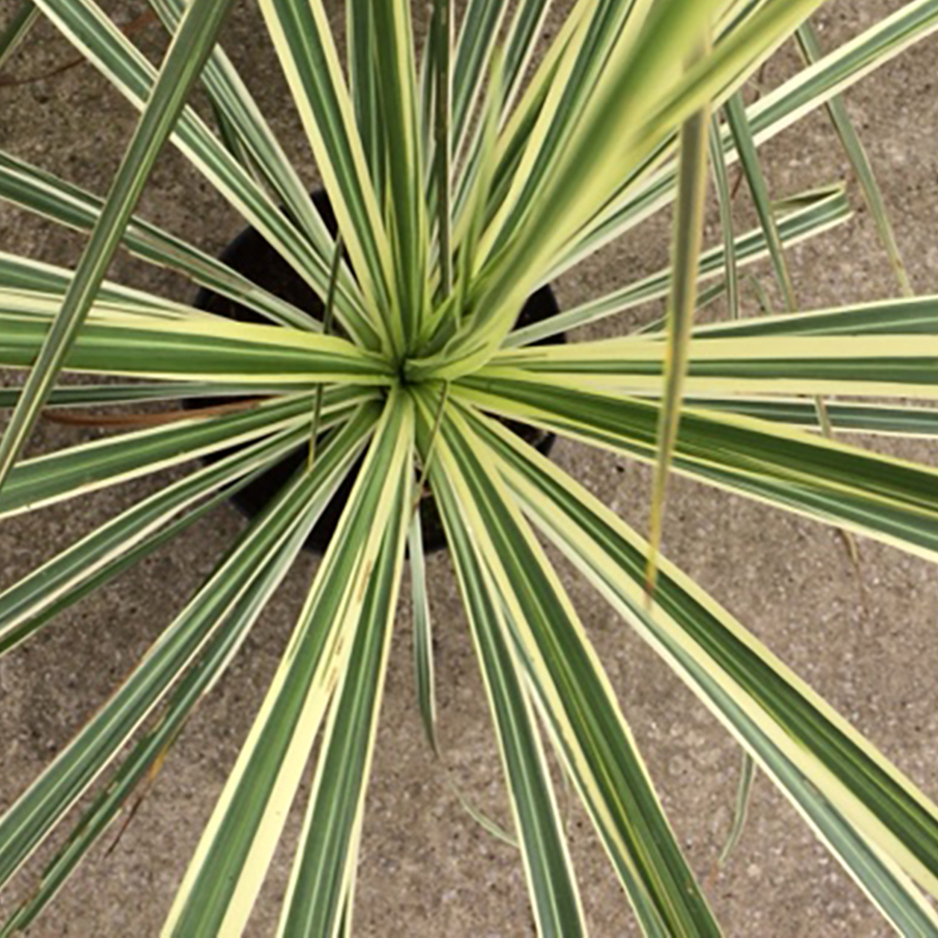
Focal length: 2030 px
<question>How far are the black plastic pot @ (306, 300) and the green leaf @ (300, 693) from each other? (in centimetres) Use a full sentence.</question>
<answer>Measured in 3D, the distance from the black plastic pot @ (306, 300) to the green leaf @ (300, 693) is 42.4 centimetres.</answer>
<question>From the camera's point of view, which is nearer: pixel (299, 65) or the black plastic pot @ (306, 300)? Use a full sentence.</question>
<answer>When pixel (299, 65) and the black plastic pot @ (306, 300) are compared by distance to the camera, the closer is pixel (299, 65).</answer>
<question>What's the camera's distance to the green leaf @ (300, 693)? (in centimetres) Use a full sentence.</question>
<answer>From where the picture was taken, the green leaf @ (300, 693) is about 81.6 centimetres away.</answer>
